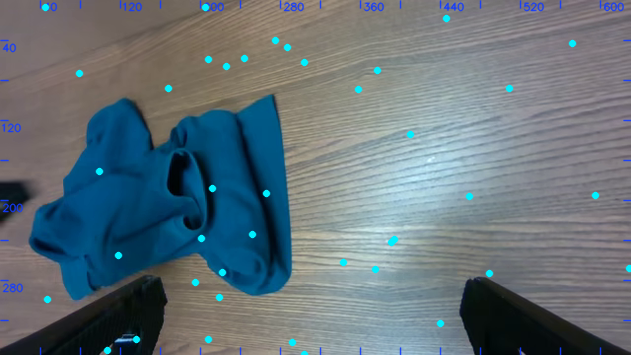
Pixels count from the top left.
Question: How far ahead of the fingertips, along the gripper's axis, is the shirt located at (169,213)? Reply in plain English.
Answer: Approx. 338 mm.

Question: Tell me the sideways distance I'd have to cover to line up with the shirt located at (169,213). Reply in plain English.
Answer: 217 mm left, approximately.

